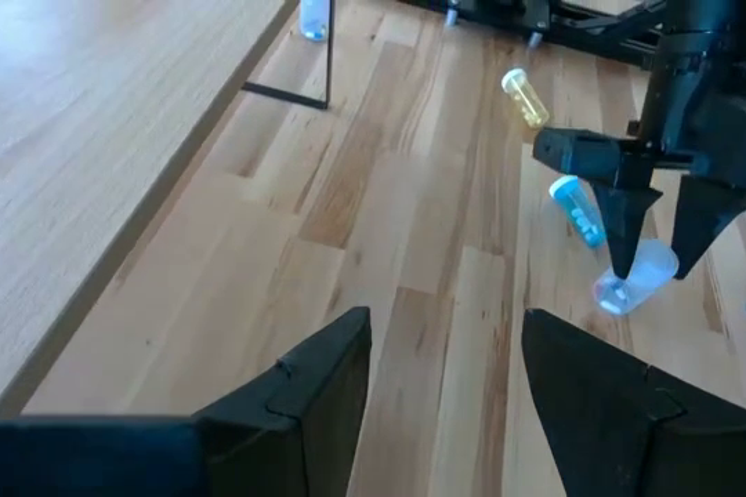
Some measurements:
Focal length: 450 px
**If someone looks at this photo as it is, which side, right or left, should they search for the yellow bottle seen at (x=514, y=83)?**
right

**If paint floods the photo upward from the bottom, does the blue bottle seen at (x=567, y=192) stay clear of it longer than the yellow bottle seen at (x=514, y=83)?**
no

